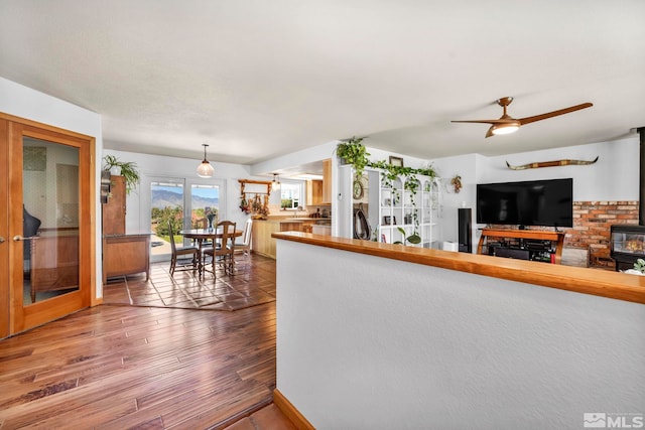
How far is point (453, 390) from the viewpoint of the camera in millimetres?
947

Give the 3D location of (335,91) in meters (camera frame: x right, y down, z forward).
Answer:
(0.12, -1.23, 2.75)

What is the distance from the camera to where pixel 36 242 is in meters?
2.85

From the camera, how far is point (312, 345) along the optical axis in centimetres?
155

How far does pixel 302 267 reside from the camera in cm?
162

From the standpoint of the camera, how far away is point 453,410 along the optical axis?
3.11 ft

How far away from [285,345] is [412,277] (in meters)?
1.09

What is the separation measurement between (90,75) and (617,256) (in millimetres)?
6814

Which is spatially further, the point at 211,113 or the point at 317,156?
the point at 317,156

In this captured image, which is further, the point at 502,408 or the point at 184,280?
the point at 184,280

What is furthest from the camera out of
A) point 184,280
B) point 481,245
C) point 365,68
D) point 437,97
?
point 481,245

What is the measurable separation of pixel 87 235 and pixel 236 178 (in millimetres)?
4015

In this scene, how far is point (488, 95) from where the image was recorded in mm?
2811

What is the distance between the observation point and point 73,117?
313 centimetres

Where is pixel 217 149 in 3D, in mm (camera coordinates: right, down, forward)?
(-2039, -1268, 5391)

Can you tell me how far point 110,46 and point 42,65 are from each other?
2.71 feet

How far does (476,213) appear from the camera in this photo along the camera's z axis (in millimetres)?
5723

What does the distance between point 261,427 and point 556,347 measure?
60.9 inches

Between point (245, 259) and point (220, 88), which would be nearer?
point (220, 88)

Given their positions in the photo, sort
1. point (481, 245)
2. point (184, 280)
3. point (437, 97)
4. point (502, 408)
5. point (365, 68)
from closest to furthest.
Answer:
point (502, 408) → point (365, 68) → point (437, 97) → point (184, 280) → point (481, 245)

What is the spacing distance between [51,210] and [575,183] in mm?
7685

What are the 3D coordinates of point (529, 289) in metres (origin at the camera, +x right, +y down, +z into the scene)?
(0.57, 0.21, 0.77)

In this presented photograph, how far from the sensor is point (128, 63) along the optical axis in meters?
2.26
